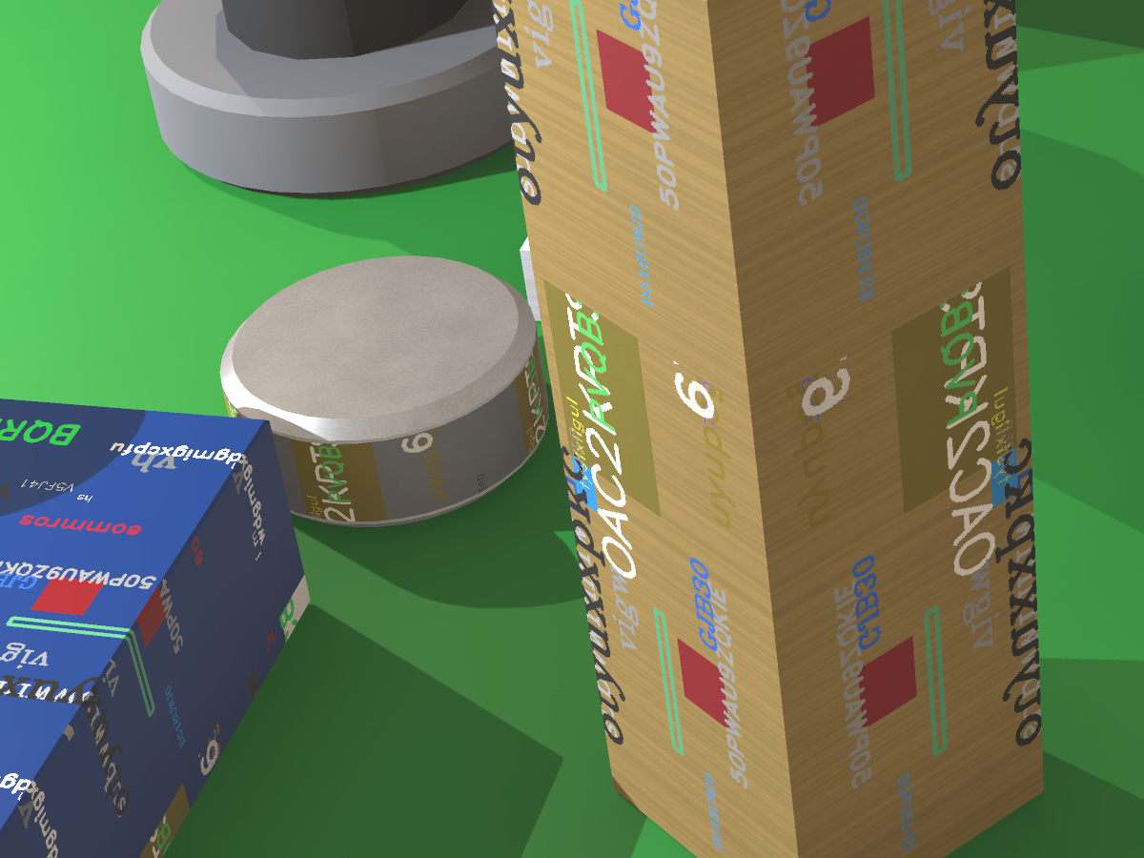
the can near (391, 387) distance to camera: 72.5 cm
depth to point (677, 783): 61.2 cm
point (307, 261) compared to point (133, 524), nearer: point (133, 524)
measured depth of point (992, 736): 60.4 cm
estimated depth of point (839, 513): 54.2 cm
